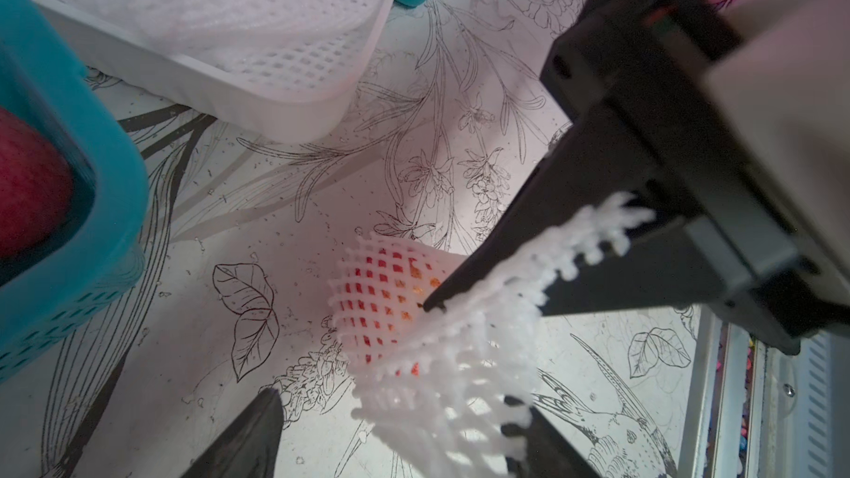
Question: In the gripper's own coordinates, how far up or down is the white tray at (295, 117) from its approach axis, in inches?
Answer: 2.3 inches up

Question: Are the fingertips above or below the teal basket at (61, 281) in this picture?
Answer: Below

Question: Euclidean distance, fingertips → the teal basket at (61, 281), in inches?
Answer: Approximately 4.0 inches

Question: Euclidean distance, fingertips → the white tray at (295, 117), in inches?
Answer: Approximately 6.2 inches

